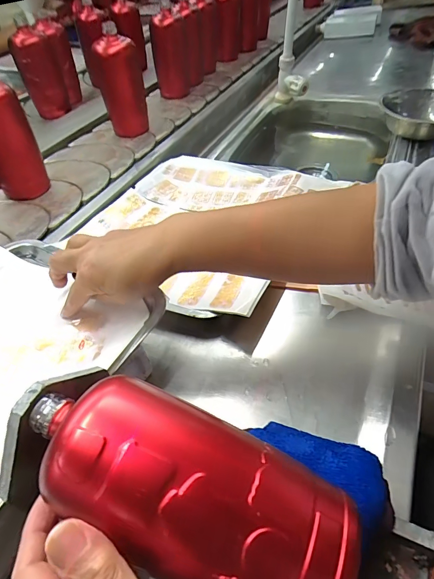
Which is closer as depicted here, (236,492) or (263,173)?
(236,492)

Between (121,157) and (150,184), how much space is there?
120 millimetres

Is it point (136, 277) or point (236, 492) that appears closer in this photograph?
point (236, 492)

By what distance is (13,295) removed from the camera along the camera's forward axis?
41.4 centimetres

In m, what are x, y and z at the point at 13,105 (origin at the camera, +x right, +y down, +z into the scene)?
(-0.303, -0.273, 0.526)

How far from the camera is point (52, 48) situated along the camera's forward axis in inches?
31.99

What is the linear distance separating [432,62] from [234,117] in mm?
653

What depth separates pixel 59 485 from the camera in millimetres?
185

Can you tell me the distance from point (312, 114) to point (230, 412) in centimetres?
87.6

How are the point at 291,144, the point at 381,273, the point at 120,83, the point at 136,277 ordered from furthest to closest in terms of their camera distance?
the point at 291,144 > the point at 120,83 > the point at 136,277 > the point at 381,273

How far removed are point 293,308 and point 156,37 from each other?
0.804 metres

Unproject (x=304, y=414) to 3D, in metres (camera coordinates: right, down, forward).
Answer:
(0.081, 0.116, 0.329)

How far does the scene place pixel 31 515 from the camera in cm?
19.7

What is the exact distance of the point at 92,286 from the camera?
31.9 cm

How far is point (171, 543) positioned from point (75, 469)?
6.2 cm

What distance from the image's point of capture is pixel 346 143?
0.804 metres

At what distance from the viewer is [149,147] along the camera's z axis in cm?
71.4

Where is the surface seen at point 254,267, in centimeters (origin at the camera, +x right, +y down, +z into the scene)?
(3.3, -2.0, 31.7)

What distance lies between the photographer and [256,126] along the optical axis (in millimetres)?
837

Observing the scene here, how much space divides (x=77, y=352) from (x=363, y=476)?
0.261m

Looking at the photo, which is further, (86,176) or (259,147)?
(259,147)

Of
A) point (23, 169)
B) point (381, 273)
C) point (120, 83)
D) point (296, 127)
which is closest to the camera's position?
point (381, 273)

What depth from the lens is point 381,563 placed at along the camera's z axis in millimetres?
234
